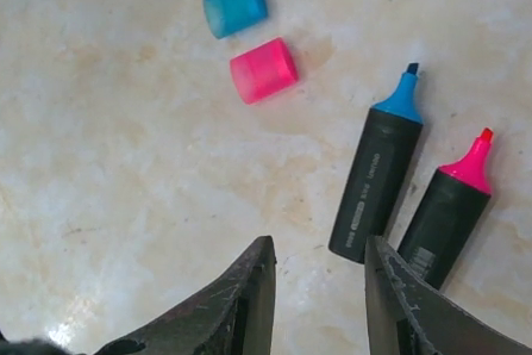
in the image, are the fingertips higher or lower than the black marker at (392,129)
lower
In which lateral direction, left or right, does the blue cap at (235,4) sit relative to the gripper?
left
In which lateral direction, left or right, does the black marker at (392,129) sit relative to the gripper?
right
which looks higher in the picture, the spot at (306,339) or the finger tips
the finger tips
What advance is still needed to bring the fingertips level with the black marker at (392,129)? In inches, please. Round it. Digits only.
4
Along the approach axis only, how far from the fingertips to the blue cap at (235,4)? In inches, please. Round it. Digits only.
7
